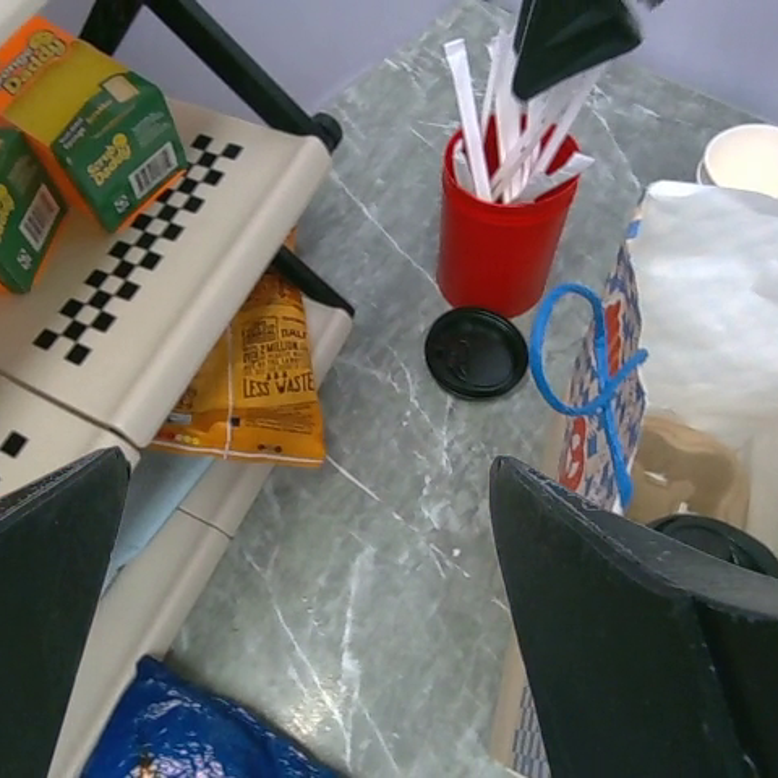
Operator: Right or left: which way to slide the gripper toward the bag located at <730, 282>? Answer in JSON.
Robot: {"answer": "right"}
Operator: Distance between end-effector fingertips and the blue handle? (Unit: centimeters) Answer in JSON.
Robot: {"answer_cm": 14.3}
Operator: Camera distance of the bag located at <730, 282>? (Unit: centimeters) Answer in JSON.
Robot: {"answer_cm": 36.1}
